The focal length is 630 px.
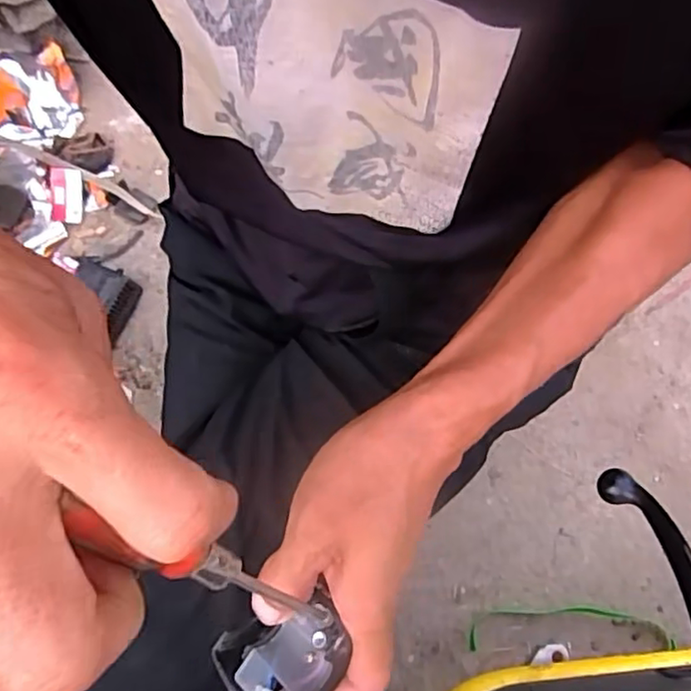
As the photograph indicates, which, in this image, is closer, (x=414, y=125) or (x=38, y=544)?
(x=38, y=544)

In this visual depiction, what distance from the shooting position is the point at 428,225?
1.183ft

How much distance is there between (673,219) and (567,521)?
2.452ft

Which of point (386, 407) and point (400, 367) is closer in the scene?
point (386, 407)

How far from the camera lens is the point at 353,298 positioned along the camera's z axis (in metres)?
0.438

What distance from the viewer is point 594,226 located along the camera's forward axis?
31.8 cm

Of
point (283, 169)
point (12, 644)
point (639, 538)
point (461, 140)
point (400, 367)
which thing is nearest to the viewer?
point (12, 644)

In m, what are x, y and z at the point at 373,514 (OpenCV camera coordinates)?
(0.014, 0.075, 0.271)

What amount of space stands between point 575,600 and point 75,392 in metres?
0.945

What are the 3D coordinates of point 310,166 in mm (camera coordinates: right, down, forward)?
(-14, -90, 336)

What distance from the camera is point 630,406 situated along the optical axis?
39.10 inches

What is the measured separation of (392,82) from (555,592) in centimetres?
87.1

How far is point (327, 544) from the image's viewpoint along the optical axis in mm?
272

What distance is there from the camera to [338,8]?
0.246 metres

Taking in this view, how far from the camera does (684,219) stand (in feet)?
1.009

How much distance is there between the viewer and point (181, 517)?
15.4 centimetres

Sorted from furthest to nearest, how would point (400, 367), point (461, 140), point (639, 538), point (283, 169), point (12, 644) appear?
point (639, 538) → point (400, 367) → point (283, 169) → point (461, 140) → point (12, 644)

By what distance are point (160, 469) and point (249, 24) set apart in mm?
187

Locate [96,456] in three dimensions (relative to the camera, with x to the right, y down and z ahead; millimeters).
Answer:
(-55, 26, 152)

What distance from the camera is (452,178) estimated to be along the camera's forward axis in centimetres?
31.5

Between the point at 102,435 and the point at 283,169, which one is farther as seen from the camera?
the point at 283,169

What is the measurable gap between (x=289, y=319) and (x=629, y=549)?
733mm

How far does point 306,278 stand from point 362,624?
0.790ft
